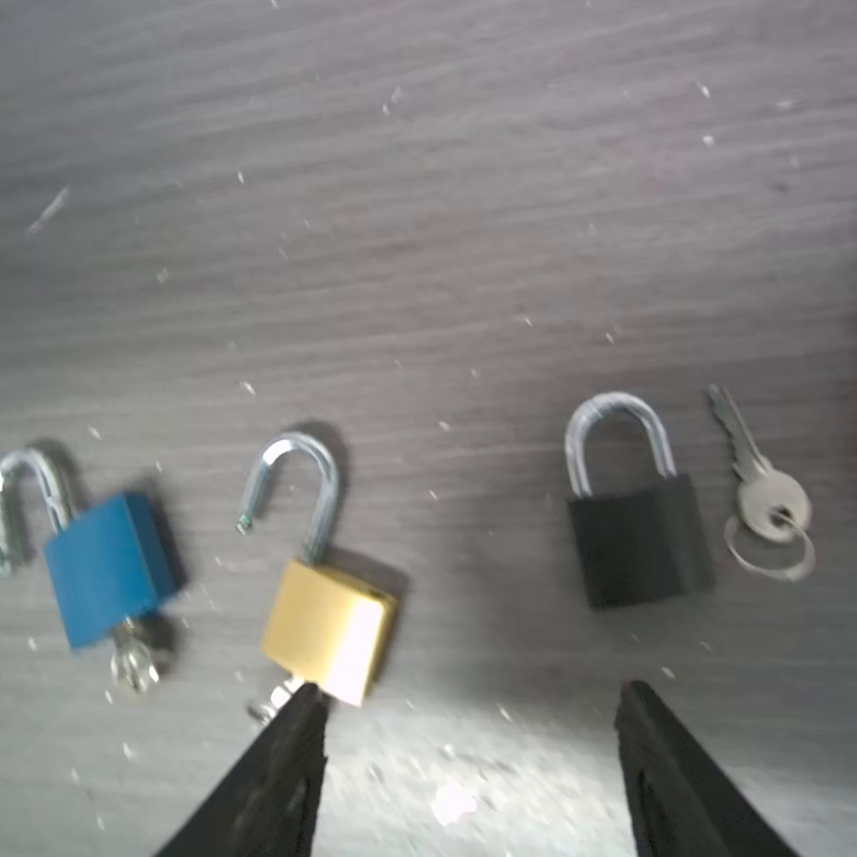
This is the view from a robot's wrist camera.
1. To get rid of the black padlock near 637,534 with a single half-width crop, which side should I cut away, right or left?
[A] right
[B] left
[A] right
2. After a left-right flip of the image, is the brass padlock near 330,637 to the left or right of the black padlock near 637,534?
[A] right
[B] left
[A] right
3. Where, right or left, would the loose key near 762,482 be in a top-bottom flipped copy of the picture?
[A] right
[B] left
[A] right
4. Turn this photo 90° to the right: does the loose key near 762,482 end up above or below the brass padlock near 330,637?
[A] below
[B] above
[A] below
